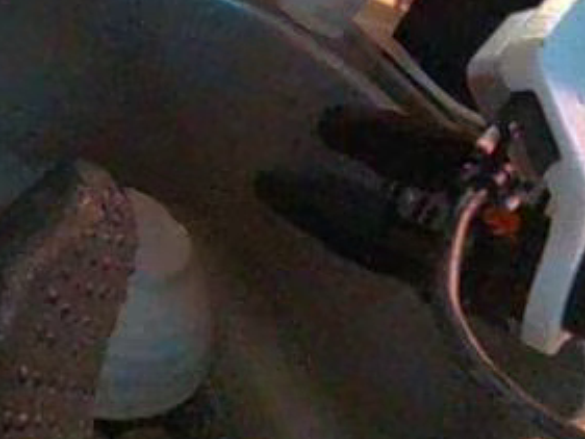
camera to the point at (x=271, y=63) distance pls
I need it in centimetres. A rough figure will do. Digits only.
Answer: 53
How far from the camera would you say the point at (x=113, y=317) is in centimetres? A rough figure will do. Digits only.
Answer: 9
The point at (x=327, y=236) and the point at (x=190, y=38): which of them is farther from the lens?
Answer: point at (x=190, y=38)
Say the depth of the point at (x=180, y=296). I need it in centimetres. A rough figure will do. Digits only.
Answer: 47
If I'm looking through this camera, how far away is the point at (x=182, y=363) in centimetres? A rough figure will do. Digits only.
Answer: 47
i need the depth for the point at (x=411, y=46)
I need it in centimetres. A rough figure will do. Digits only.
Answer: 57
